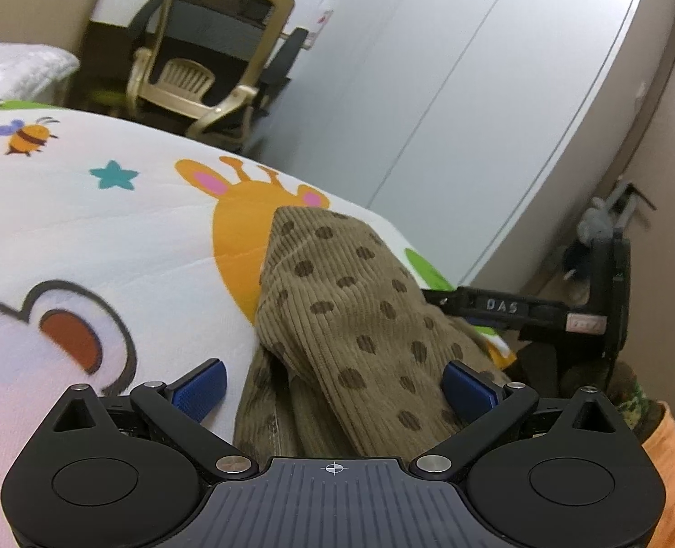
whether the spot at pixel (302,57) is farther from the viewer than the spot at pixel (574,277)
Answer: Yes.
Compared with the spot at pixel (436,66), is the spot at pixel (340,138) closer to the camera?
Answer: No.
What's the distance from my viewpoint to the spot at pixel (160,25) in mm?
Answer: 799
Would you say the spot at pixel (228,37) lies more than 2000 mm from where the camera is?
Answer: No.
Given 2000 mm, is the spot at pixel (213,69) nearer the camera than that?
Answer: Yes.
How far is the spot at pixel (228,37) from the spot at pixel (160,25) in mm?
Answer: 278
